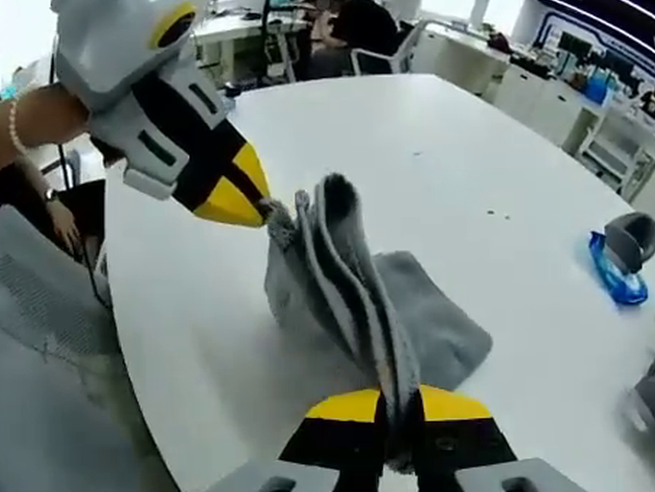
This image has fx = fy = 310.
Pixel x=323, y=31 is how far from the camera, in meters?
1.853 meters from the camera.

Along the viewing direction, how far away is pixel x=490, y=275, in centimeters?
The camera is 38.7 centimeters from pixel x=490, y=275.

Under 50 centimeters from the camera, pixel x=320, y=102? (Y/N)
N

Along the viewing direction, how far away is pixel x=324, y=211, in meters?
Depth: 0.161 meters.

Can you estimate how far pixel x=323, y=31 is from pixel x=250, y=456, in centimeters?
It comes to 239.2 centimeters.

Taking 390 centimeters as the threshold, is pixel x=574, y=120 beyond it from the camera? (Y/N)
N

